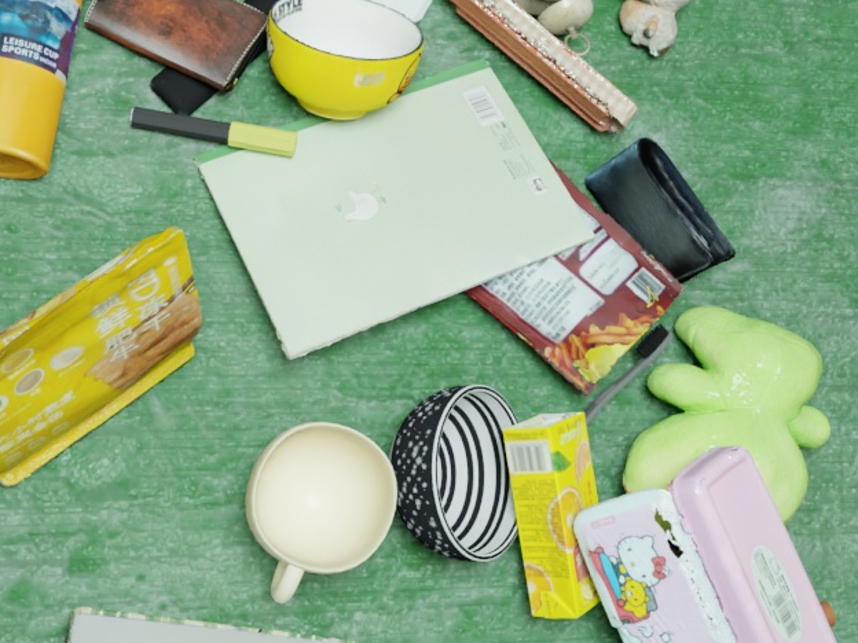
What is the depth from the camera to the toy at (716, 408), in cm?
94.2
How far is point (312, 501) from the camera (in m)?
0.806
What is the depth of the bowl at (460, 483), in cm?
89.1
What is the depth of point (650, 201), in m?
0.964
